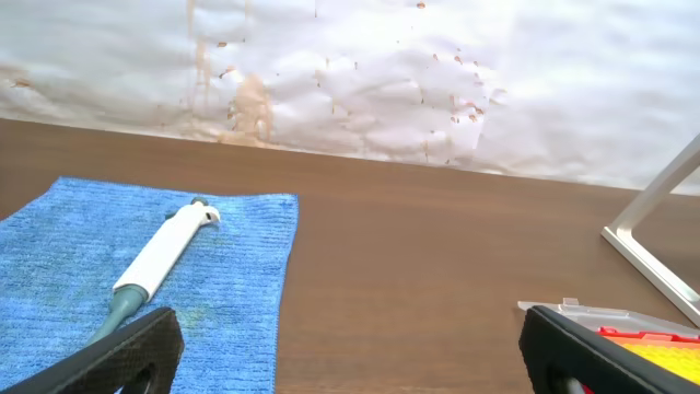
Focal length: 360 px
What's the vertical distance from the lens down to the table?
The camera is at 24.8 centimetres.
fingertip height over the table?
The drop is 16.9 centimetres.
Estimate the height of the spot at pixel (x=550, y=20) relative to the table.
It's 25.1 centimetres up.
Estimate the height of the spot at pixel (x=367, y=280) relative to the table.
Its height is 0.0 centimetres.
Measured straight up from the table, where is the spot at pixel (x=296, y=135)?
It's 2.6 centimetres up.
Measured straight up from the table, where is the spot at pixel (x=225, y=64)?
Its height is 12.7 centimetres.
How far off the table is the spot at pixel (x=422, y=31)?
It's 21.0 centimetres up.
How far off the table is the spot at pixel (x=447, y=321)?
It's 0.0 centimetres up.
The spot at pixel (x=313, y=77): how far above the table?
It's 12.3 centimetres up.
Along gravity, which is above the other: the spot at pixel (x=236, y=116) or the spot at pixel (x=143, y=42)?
It's the spot at pixel (x=143, y=42).
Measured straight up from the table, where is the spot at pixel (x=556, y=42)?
It's 22.3 centimetres up.
